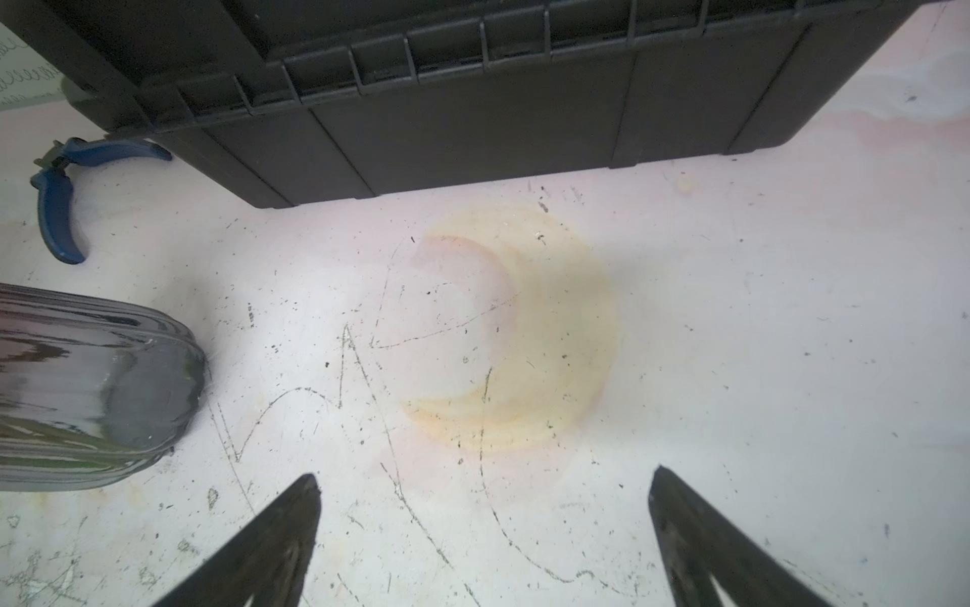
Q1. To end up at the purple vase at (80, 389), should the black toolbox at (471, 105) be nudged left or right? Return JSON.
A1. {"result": "left"}

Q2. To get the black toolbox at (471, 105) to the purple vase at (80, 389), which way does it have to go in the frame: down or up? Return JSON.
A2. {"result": "down"}

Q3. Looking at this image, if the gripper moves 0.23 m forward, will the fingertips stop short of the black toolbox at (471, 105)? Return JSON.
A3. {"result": false}

